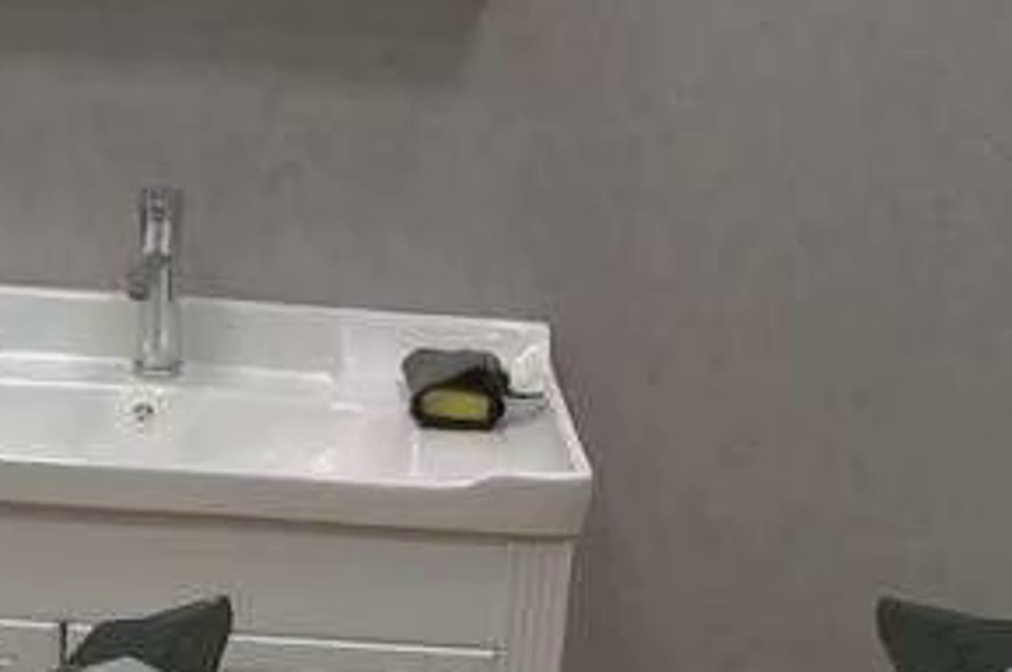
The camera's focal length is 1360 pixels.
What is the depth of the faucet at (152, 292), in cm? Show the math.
True span ≈ 19.3 cm
Edges: (152, 187), (152, 376)
Span in pixels = 376 - 187 = 189 px
Depth = focal length · true span / span in pixels = 1360 · 19.3 / 189 = 138.9 cm
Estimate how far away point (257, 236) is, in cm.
143.9
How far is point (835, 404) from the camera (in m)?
1.53
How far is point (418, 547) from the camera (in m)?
1.03
